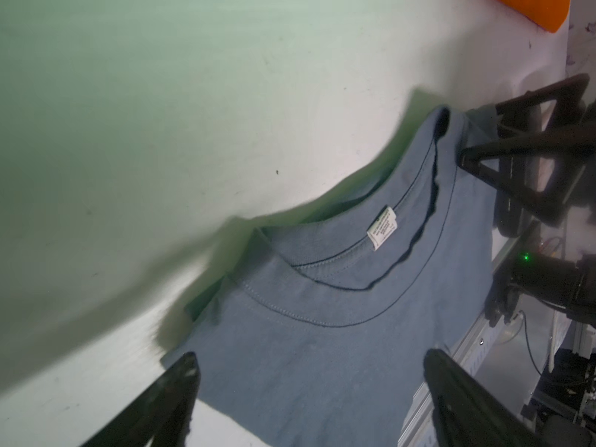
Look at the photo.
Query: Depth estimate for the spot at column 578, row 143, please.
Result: The range from the camera to the spot at column 578, row 143 is 14.7 centimeters.
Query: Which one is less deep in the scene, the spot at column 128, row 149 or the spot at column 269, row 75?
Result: Out of the spot at column 128, row 149 and the spot at column 269, row 75, closest to the camera is the spot at column 128, row 149.
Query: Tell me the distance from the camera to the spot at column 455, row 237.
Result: In camera coordinates, the spot at column 455, row 237 has a depth of 21.7 centimeters.
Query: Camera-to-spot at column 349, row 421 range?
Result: The spot at column 349, row 421 is at a depth of 18.1 centimeters.
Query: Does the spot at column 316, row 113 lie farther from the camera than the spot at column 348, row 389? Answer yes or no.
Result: no
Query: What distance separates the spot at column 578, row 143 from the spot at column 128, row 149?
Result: The distance from the spot at column 578, row 143 to the spot at column 128, row 149 is 25.1 centimeters.
